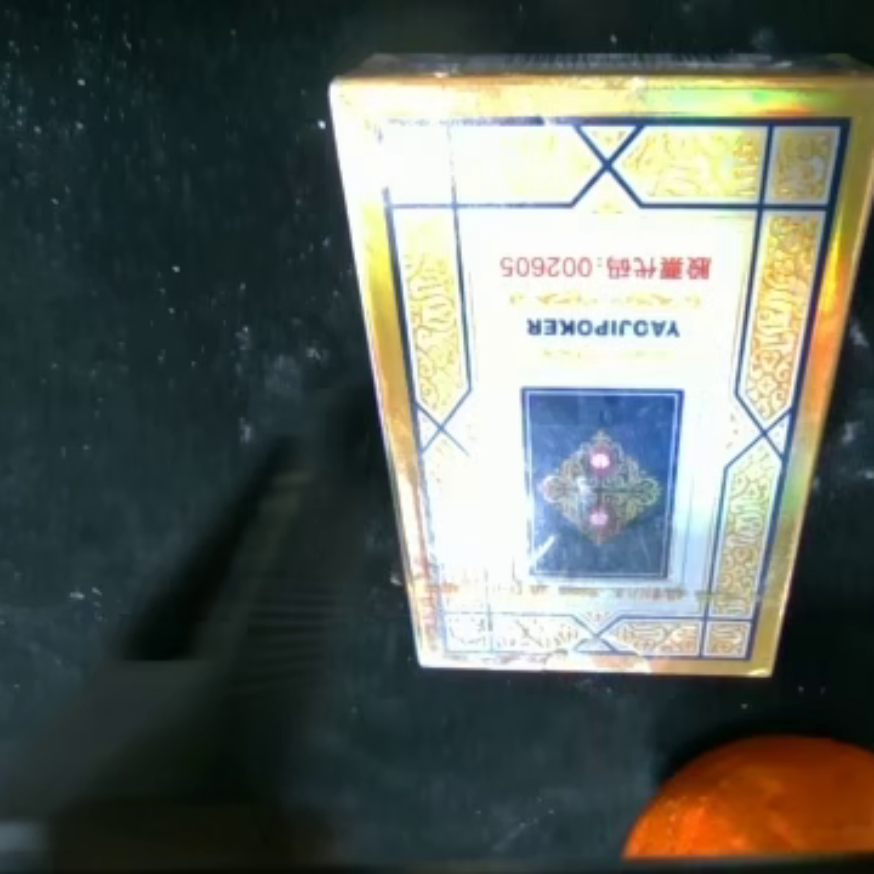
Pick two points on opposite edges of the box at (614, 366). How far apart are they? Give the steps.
True span ≈ 5.8 cm
Edges: (375, 366), (833, 366)
Apparent span = 833 - 375 = 458 px
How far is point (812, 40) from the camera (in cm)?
9.3
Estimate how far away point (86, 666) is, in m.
0.167
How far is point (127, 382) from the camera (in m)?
0.125
